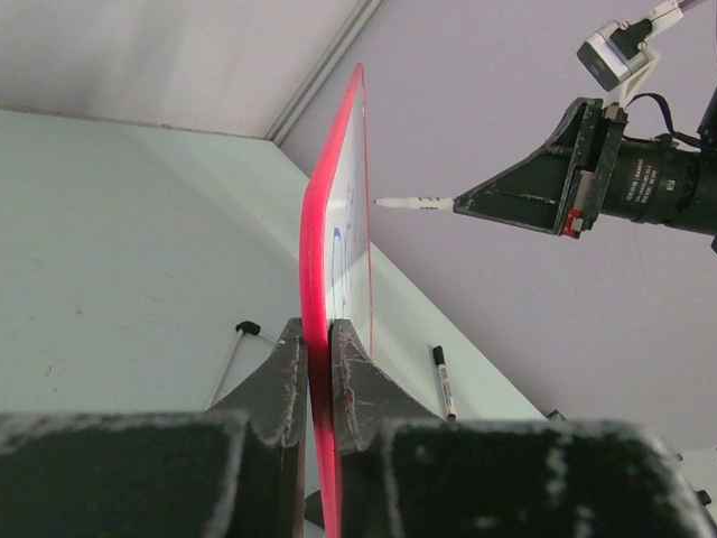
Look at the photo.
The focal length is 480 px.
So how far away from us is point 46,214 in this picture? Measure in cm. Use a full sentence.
Seen from the camera, point 46,214 lies at a depth of 40 cm.
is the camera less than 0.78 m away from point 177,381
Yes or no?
Yes
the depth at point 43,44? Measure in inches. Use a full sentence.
The depth of point 43,44 is 18 in.
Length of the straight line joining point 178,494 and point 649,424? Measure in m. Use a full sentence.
distance from point 178,494 to point 649,424 is roughly 0.92 m
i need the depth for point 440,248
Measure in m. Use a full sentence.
Relative to the camera, point 440,248 sits at a depth of 0.86 m.
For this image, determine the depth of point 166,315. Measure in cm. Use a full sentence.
The estimated depth of point 166,315 from the camera is 41 cm.
